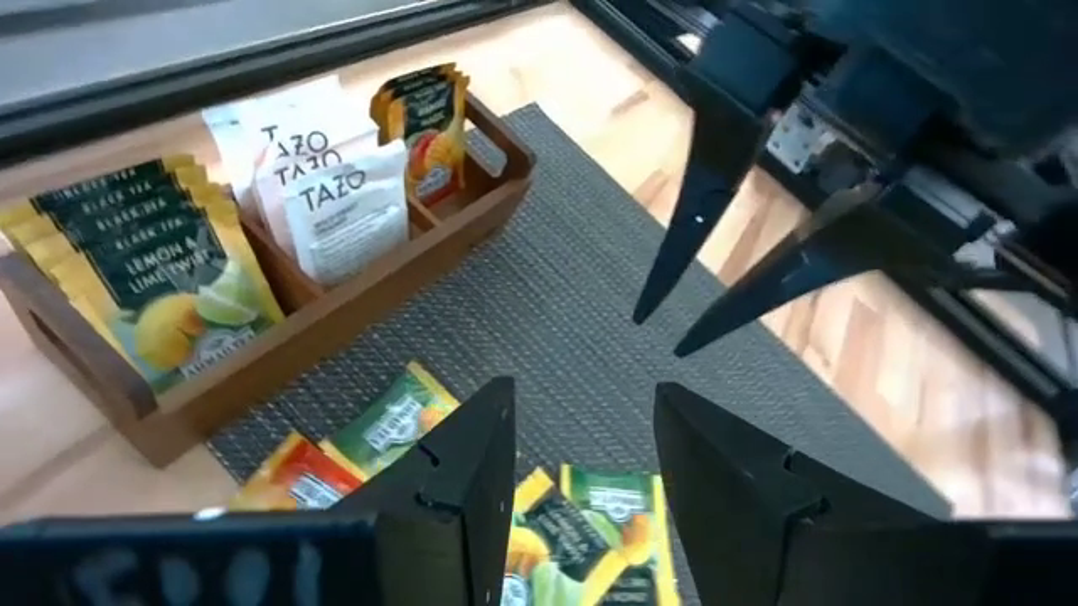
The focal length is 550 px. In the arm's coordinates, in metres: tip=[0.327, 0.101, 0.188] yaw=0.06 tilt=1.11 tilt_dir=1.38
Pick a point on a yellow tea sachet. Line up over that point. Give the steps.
Yellow tea sachet: pixel (563, 564)
Going straight down, the gripper lands at: (384, 596)
Offset right in the image ≈ 0.082 m
Offset up in the image ≈ 0.021 m
Image right, in the arm's axes = (cos(yaw), sin(yaw)) = (cos(0.06), sin(0.06)) = (0.998, 0.060)
Image up, in the arm's axes = (-sin(yaw), cos(yaw)) = (-0.060, 0.998)
Move = offset right × image right + offset up × image up = 0.082 × (0.998, 0.060) + 0.021 × (-0.060, 0.998) = (0.081, 0.026) m
Target = tip + move = (0.327, 0.101) + (0.081, 0.026) = (0.408, 0.127) m
Distance to move = √(0.081² + 0.026²) = 0.085 m
Lined up already (within 0.02 m)? 0.085 ≥ 0.02, so no
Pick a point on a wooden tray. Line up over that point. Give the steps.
Wooden tray: pixel (165, 421)
Going straight down, the gripper lands at: (384, 596)
Offset right in the image ≈ -0.097 m
Offset up in the image ≈ 0.039 m
Image right, in the arm's axes = (cos(yaw), sin(yaw)) = (cos(0.06), sin(0.06)) = (0.998, 0.060)
Image up, in the arm's axes = (-sin(yaw), cos(yaw)) = (-0.060, 0.998)
Move = offset right × image right + offset up × image up = -0.097 × (0.998, 0.060) + 0.039 × (-0.060, 0.998) = (-0.099, 0.033) m
Target = tip + move = (0.327, 0.101) + (-0.099, 0.033) = (0.228, 0.134) m
Distance to move = √((-0.099)² + 0.033²) = 0.104 m
Lined up already (within 0.02 m)? 0.104 ≥ 0.02, so no
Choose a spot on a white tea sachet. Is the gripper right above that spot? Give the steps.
White tea sachet: pixel (346, 204)
Going straight down, the gripper lands at: (384, 596)
Offset right in the image ≈ -0.063 m
Offset up in the image ≈ 0.145 m
Image right, in the arm's axes = (cos(yaw), sin(yaw)) = (cos(0.06), sin(0.06)) = (0.998, 0.060)
Image up, in the arm's axes = (-sin(yaw), cos(yaw)) = (-0.060, 0.998)
Move = offset right × image right + offset up × image up = -0.063 × (0.998, 0.060) + 0.145 × (-0.060, 0.998) = (-0.072, 0.141) m
Target = tip + move = (0.327, 0.101) + (-0.072, 0.141) = (0.255, 0.242) m
Distance to move = √((-0.072)² + 0.141²) = 0.158 m
Lined up (within 0.02 m)? 0.158 ≥ 0.02, so no
